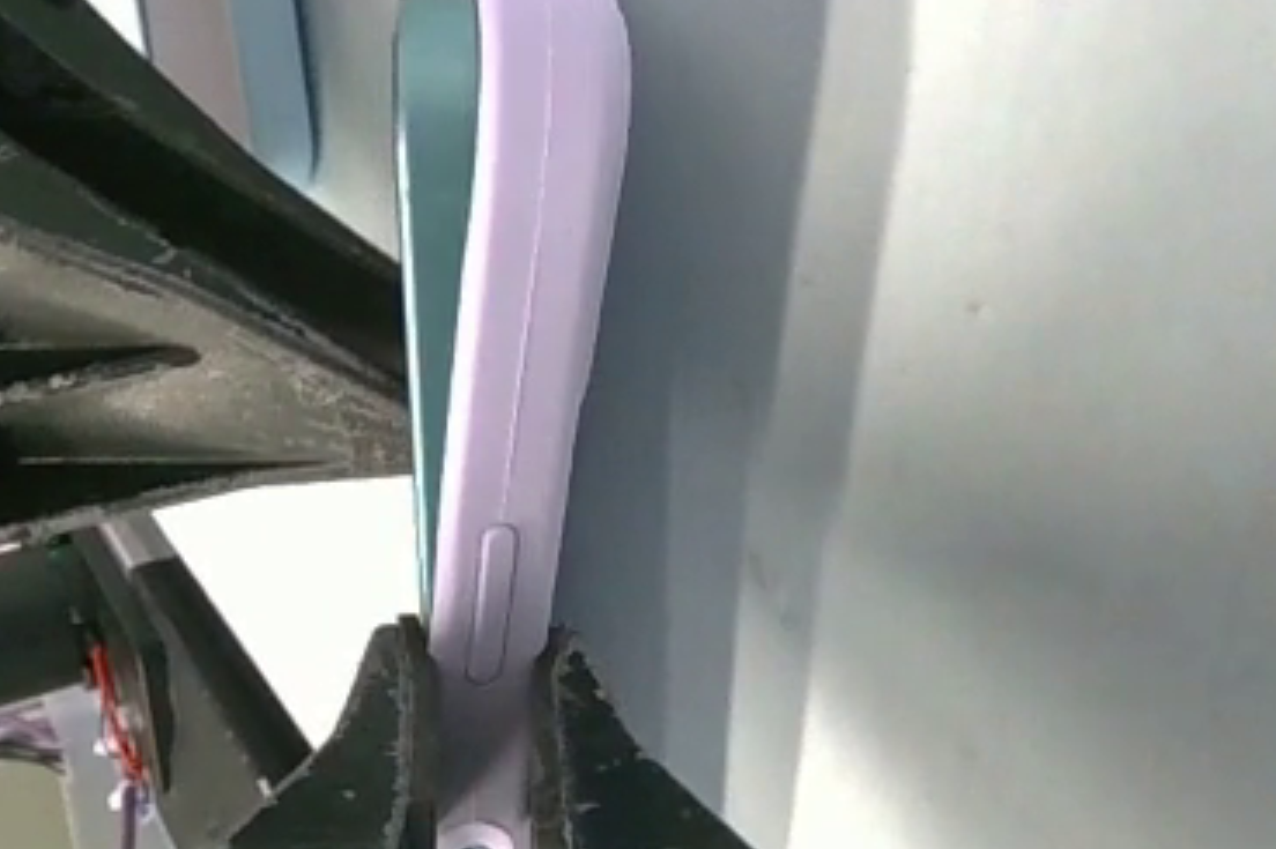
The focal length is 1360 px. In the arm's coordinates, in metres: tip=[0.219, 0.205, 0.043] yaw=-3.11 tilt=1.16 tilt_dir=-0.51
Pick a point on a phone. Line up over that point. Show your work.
Phone: at (507, 12)
Where the gripper would land: (717, 593)
Gap right in the picture ≈ 0.006 m (measured in the arm's xy plane; from this camera angle, the point appears left of the landing spot)
Gap up in the picture ≈ 0.067 m
Picture right, in the arm's axes = (cos(yaw), sin(yaw)) = (cos(-3.11), sin(-3.11)) = (-1.000, -0.032)
Picture up, in the arm's axes = (-sin(yaw), cos(yaw)) = (0.032, -1.000)
Move = gap right × picture right + gap up × picture up = 0.006 × (-1.000, -0.032) + 0.067 × (0.032, -1.000) = (-0.004, -0.067) m
New position = tip + move = (0.219, 0.205) + (-0.004, -0.067) = (0.215, 0.138) m
Length of the move = √((-0.004)² + (-0.067)²) = 0.067 m
Lined up to begin with (within 0.02 m)? 0.067 ≥ 0.02, so no
